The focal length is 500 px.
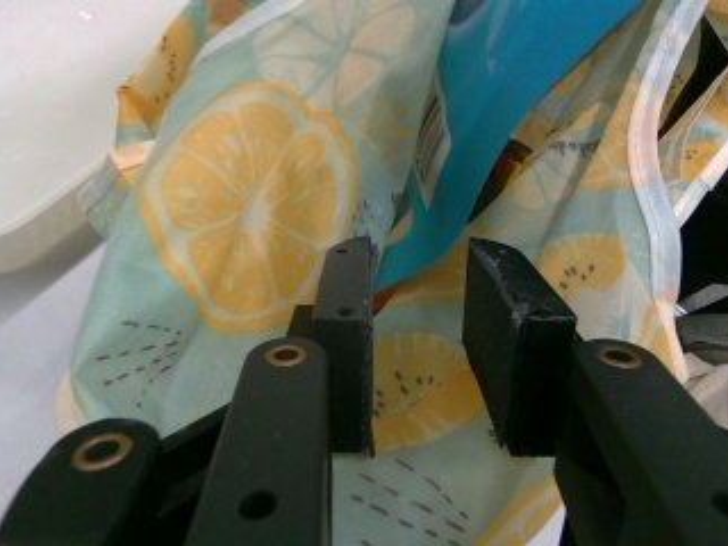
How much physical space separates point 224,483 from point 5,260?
198mm

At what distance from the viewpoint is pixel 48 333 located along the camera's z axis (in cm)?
20.7

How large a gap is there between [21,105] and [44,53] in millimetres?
40

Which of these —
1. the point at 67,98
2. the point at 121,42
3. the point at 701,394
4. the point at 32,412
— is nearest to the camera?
the point at 32,412

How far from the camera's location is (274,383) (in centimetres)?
6.6

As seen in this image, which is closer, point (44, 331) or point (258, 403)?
point (258, 403)

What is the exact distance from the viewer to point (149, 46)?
0.974 ft

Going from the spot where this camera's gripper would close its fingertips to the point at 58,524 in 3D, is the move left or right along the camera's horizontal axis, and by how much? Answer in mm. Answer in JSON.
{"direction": "left", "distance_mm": 42}

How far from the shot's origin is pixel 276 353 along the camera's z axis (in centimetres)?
7.3

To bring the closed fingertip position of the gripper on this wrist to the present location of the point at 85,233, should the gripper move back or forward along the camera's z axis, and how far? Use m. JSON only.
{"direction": "forward", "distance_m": 0.120}

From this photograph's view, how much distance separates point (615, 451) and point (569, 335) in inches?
0.82

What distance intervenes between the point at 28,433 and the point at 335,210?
156 millimetres

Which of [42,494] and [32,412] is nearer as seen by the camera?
[42,494]

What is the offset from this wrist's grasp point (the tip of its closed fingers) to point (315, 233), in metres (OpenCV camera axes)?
(-0.024, -0.012, 0.014)

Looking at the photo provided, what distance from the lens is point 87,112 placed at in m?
0.260

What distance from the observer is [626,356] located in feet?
0.237

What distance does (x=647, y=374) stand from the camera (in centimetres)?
6.7

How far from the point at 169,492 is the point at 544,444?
58 mm

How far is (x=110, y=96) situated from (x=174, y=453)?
263mm

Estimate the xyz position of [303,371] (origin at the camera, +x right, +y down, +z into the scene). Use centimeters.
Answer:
(-0.8, 1.4, 6.9)

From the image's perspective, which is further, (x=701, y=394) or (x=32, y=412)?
(x=701, y=394)

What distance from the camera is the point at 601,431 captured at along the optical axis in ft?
0.203

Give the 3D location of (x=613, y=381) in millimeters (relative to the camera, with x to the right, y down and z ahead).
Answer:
(34, 15, 66)

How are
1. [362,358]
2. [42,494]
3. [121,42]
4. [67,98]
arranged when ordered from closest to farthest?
[42,494] < [362,358] < [67,98] < [121,42]

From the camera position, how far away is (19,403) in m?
0.191

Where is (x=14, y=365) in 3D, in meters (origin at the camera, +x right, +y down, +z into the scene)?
(-0.139, 0.037, 0.197)

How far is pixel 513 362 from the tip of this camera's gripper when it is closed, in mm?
39
